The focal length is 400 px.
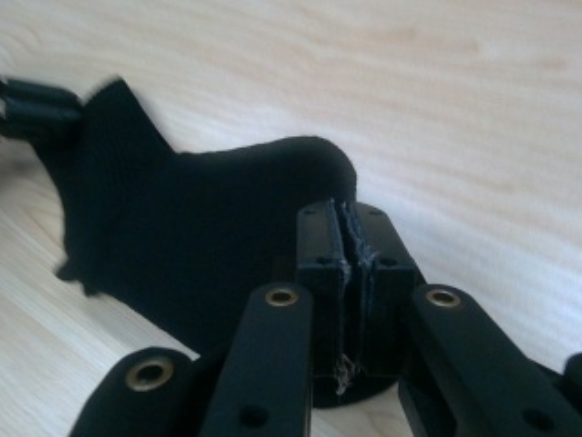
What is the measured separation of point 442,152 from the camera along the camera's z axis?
217mm

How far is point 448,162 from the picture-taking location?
213mm

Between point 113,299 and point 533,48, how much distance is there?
287 mm

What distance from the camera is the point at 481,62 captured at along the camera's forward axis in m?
0.241

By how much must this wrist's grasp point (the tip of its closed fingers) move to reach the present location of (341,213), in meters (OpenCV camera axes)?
(0.002, -0.008, -0.005)

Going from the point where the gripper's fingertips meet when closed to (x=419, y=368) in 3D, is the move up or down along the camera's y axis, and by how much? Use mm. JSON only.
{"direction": "down", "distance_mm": 21}

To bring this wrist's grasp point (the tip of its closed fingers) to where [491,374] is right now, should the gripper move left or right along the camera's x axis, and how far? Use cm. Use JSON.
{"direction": "right", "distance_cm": 1.6}

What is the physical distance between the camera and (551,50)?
23.6cm

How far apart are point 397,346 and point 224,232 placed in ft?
0.481

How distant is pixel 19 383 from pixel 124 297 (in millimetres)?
65

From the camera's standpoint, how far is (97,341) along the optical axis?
20.3 centimetres

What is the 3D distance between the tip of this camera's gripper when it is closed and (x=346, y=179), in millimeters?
103

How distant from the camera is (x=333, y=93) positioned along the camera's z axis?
25.1 centimetres

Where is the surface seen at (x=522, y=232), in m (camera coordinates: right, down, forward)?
(0.113, 0.007, 0.189)

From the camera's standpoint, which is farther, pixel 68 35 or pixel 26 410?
pixel 68 35

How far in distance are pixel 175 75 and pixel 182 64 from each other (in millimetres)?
11

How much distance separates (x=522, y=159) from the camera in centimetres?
20.6

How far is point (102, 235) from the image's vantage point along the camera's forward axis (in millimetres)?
229

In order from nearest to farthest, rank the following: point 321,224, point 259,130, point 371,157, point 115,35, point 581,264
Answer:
point 321,224, point 581,264, point 371,157, point 259,130, point 115,35

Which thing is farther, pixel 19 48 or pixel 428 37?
pixel 19 48

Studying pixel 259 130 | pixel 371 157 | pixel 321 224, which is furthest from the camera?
pixel 259 130

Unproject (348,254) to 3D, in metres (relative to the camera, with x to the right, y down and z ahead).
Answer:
(0.013, 0.008, 0.092)

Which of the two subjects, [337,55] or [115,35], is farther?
[115,35]

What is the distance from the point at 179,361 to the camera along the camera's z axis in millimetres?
61

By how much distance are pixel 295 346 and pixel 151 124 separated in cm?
23.7

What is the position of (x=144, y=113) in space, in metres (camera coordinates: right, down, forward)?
(-0.097, -0.070, 0.265)

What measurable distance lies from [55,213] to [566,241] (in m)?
0.285
